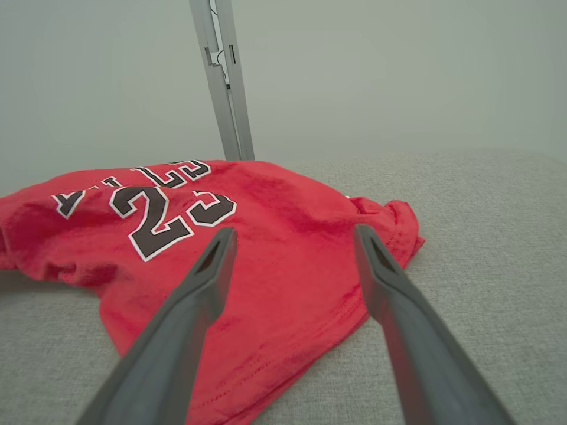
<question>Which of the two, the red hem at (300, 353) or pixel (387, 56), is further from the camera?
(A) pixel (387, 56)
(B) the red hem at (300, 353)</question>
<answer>A</answer>
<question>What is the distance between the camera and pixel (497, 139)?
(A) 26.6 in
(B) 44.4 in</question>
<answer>A</answer>
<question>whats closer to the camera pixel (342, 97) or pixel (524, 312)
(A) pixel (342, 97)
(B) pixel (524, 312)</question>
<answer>B</answer>
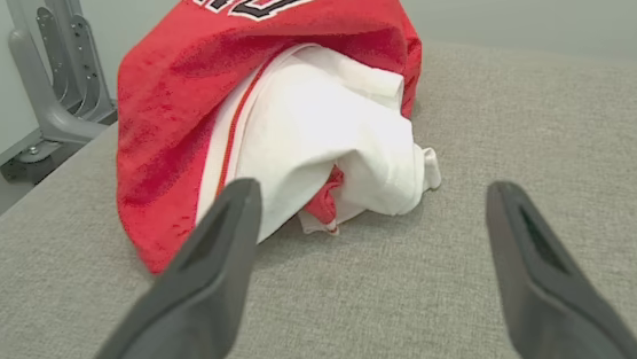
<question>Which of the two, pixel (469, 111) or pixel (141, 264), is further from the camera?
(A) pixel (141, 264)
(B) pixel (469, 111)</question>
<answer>B</answer>
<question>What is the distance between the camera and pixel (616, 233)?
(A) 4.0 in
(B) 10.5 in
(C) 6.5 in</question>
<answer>B</answer>
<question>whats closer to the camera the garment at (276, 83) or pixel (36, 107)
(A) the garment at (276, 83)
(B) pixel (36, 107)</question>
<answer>A</answer>
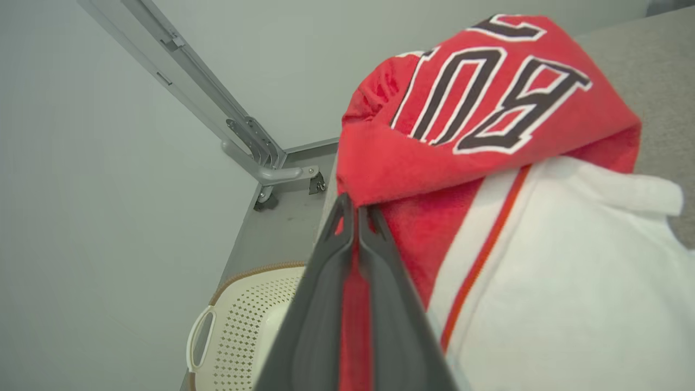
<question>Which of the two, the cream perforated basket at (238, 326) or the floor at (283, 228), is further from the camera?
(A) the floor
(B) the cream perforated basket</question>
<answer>A</answer>
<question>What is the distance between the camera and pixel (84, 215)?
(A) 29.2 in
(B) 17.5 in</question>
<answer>B</answer>
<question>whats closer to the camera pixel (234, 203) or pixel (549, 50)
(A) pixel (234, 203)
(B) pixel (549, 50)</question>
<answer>B</answer>
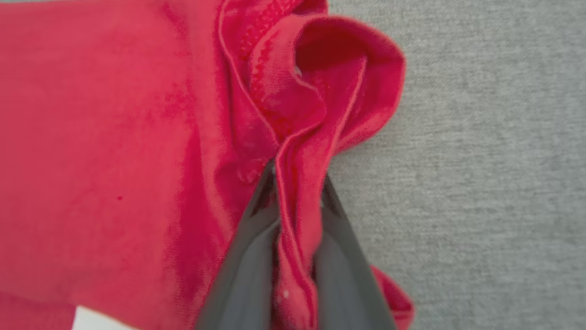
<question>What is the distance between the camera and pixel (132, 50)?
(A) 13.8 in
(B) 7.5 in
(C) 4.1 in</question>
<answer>C</answer>
